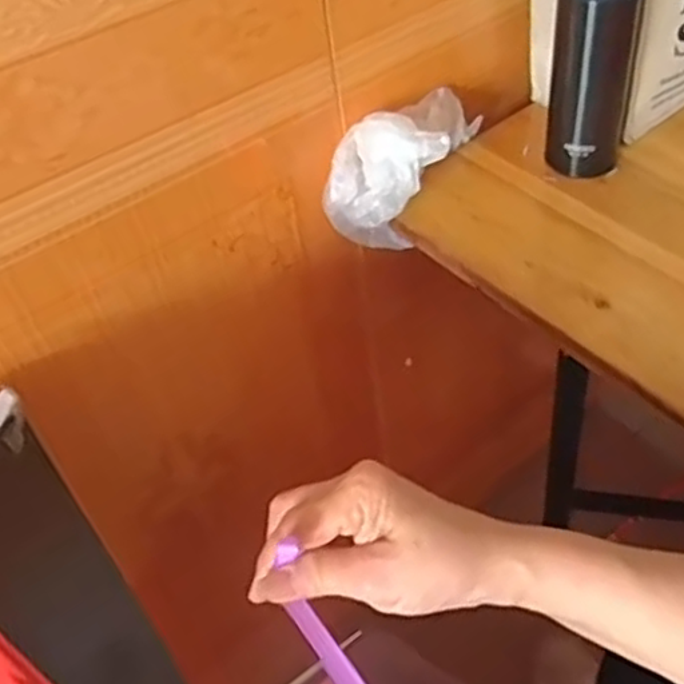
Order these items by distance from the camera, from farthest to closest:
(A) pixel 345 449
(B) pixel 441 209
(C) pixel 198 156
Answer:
(A) pixel 345 449, (B) pixel 441 209, (C) pixel 198 156

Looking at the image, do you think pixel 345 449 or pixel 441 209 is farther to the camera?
pixel 345 449

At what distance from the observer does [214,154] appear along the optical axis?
0.632 m

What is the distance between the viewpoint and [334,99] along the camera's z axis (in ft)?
2.210

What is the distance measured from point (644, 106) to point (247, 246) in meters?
0.375

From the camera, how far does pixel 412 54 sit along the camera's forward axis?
2.332 ft

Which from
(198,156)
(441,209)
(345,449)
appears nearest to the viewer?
(198,156)

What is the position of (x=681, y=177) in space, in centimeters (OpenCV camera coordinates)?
(30.2, -14.7, 69.9)

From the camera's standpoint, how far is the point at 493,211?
2.249 ft

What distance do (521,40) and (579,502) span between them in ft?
2.237

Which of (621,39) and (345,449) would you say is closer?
(621,39)

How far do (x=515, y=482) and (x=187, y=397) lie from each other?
0.551 m

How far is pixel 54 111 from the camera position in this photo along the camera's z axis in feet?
1.765

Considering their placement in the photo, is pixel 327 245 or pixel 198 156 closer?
pixel 198 156

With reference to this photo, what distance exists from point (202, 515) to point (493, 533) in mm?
507

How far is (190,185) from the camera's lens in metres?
0.637

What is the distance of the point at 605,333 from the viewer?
585mm

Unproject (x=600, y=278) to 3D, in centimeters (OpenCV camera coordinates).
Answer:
(20.1, -5.0, 62.2)

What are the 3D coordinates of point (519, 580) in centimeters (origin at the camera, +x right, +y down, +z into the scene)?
(8.7, 11.4, 40.5)

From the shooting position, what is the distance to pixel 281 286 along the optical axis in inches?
30.06

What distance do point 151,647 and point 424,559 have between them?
0.167 metres

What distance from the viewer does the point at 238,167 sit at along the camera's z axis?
0.651 m

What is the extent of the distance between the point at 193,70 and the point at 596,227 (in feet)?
1.106
